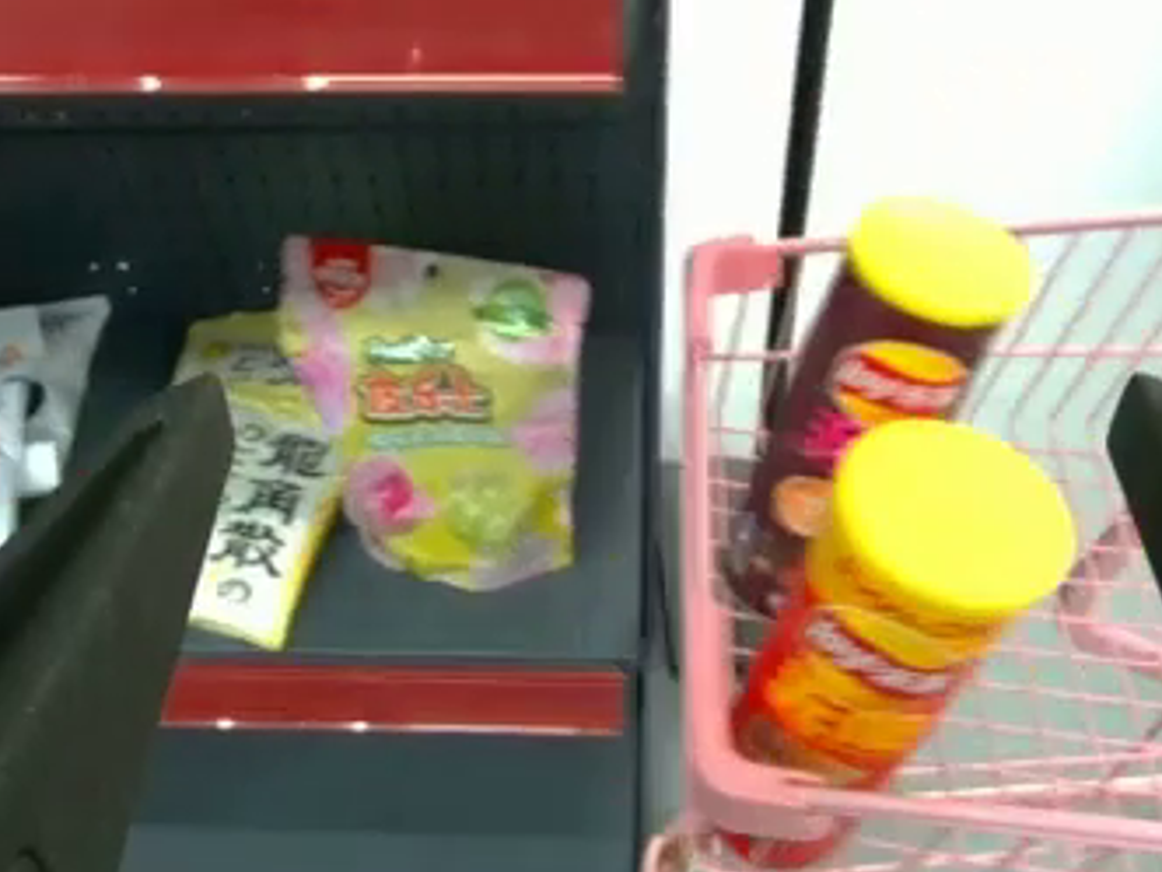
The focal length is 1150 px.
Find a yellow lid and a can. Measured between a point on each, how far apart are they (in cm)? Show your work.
Yellow lid: at (936, 257), depth: about 42.3 cm
Can: at (943, 548), depth: about 32.1 cm
Gap across the image: about 10.5 cm
Depth gap = 42.3 - 32.1 = 10.2 cm
Distance = sqrt(gap across the image^2 + depth gap^2) = sqrt(10.5^2 + 10.2^2) = 14.6 cm
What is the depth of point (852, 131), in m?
2.008
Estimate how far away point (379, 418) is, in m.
0.634
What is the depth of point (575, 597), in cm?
68.4
